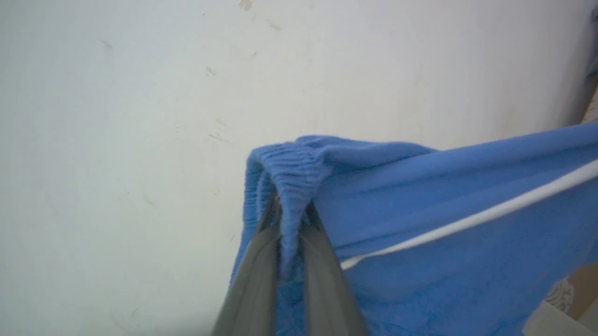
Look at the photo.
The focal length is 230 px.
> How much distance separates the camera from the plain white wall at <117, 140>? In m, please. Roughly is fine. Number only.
0.31
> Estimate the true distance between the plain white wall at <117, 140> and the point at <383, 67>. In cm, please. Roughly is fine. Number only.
45
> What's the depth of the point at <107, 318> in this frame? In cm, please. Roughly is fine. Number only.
42
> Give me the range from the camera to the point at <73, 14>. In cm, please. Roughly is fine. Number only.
25
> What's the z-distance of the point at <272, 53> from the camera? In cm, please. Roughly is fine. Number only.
34
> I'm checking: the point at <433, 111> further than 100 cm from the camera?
No
